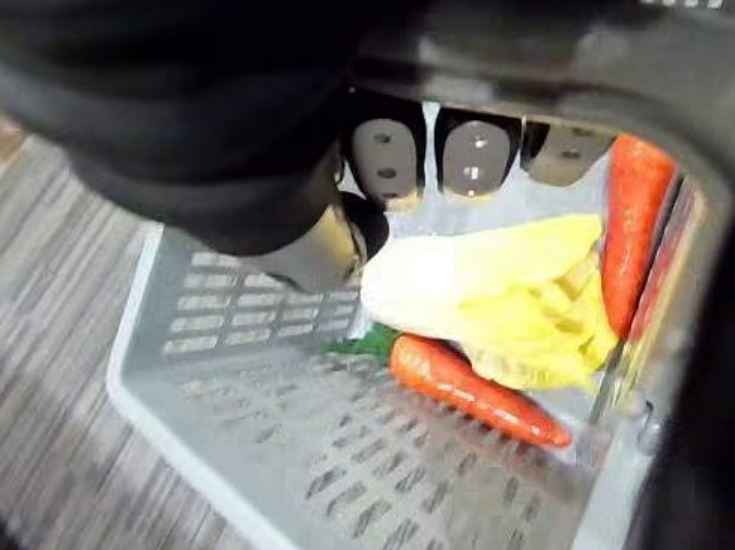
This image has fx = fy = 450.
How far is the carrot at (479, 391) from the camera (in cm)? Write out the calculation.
Actual size ≈ 12.9 cm
Edges: (393, 350), (568, 433)
Apparent size = √((568 − 393)² + (433 − 350)²) = 194 px
Depth = focal length × actual size ÷ apparent size = 450 × 12.9 ÷ 194 = 29.9 cm
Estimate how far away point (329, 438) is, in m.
0.255
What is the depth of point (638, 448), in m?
0.107
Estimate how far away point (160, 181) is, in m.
0.066
